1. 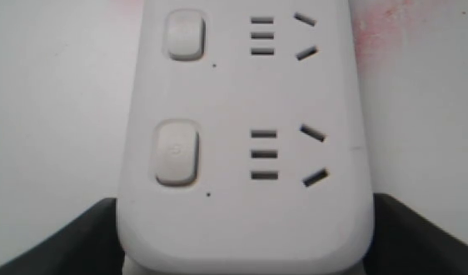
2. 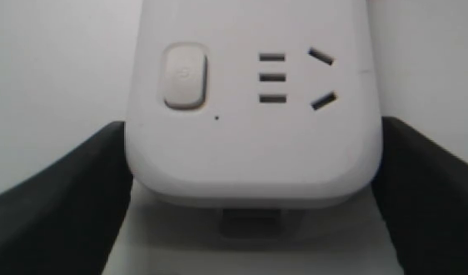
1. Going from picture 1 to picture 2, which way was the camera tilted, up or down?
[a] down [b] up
a
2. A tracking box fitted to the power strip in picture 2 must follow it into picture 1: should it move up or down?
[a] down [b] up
a
